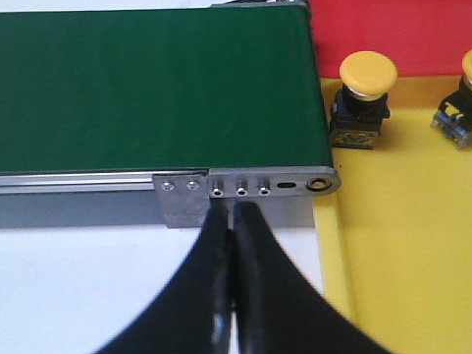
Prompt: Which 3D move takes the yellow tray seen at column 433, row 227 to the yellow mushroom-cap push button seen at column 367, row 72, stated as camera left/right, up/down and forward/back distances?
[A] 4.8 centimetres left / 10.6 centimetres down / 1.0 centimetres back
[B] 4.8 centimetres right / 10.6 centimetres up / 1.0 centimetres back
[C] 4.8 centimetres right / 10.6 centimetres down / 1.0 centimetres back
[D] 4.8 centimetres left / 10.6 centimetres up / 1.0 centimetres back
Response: [D] 4.8 centimetres left / 10.6 centimetres up / 1.0 centimetres back

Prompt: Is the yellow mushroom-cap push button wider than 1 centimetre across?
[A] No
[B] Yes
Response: [B] Yes

